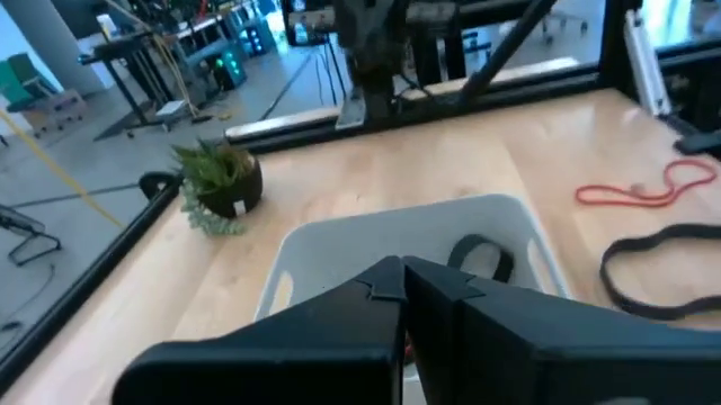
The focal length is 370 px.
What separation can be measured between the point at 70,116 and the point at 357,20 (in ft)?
20.16

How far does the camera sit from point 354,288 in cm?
7.8

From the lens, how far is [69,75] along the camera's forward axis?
15.430 ft

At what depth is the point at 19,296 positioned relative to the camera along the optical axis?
2074 mm

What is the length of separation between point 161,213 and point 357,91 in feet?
1.26

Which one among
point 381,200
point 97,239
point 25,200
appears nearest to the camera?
point 381,200

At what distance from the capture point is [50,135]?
506.2 cm

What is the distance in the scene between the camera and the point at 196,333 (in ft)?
1.19

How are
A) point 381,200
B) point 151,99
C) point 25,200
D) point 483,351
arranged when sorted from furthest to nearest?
1. point 151,99
2. point 25,200
3. point 381,200
4. point 483,351

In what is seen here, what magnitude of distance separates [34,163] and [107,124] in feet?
2.89

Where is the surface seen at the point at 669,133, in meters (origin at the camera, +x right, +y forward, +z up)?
(0.365, 0.430, 0.087)

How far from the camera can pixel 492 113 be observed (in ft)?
1.92

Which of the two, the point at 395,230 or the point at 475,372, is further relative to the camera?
the point at 395,230

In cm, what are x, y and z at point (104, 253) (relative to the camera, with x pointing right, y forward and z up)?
(-36.2, 50.5, -6.6)

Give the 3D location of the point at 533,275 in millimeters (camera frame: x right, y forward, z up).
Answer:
(121, 258, -49)

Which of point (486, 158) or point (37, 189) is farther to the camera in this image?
point (37, 189)

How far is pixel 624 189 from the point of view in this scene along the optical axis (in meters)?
0.38

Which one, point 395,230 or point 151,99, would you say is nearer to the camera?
point 395,230

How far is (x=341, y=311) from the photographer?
63mm

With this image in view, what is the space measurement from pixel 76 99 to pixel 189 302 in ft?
19.45

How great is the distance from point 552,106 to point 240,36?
4.68 m

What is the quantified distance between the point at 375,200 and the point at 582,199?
0.23 meters

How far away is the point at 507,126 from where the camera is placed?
1.772 feet
